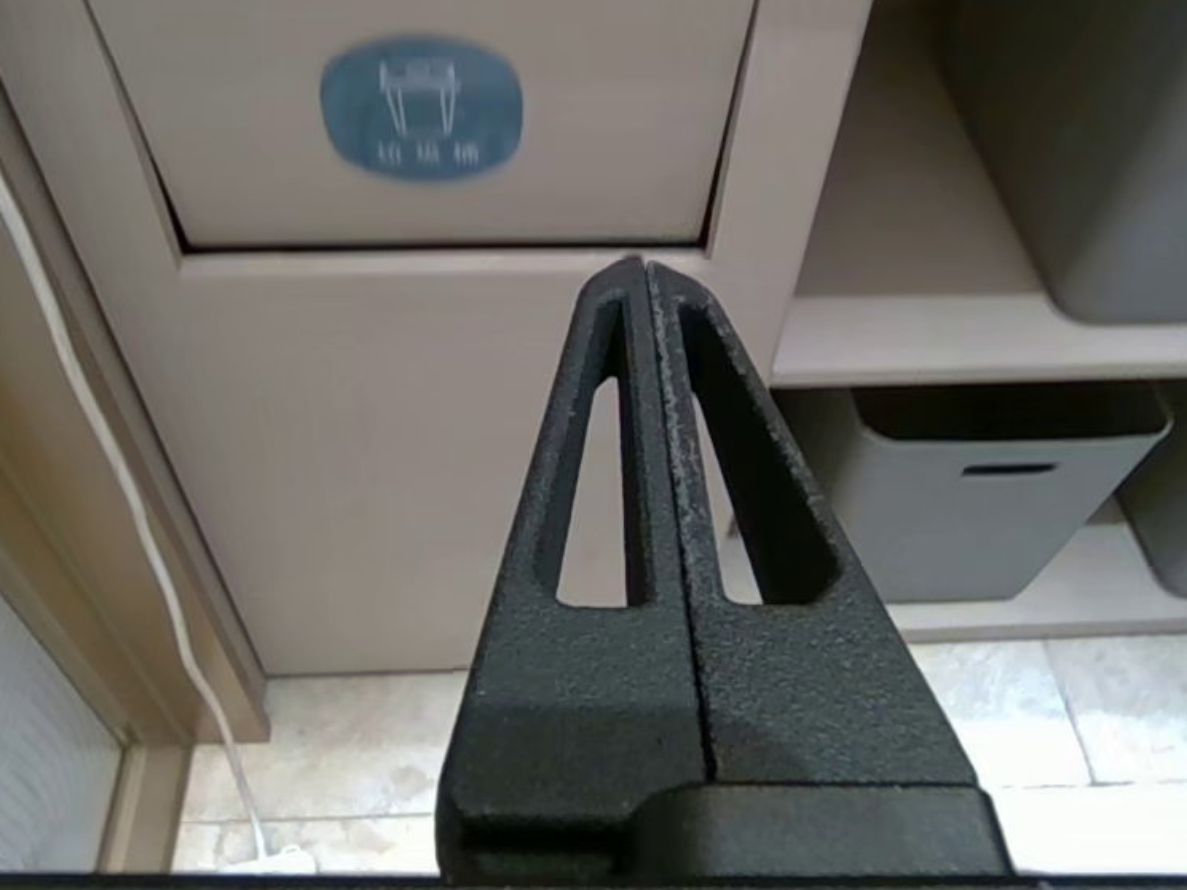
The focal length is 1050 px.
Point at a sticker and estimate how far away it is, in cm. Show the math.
Pixel: (417, 90)
Edge pixels: (321, 109), (522, 109)
Apparent size = 522 - 321 = 201 px
True size: about 9.8 cm
Depth = focal length * true size / apparent size = 1050 * 9.8 / 201 = 51.2 cm
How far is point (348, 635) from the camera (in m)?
0.947
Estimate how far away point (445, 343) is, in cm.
64.0
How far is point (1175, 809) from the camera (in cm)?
94.2
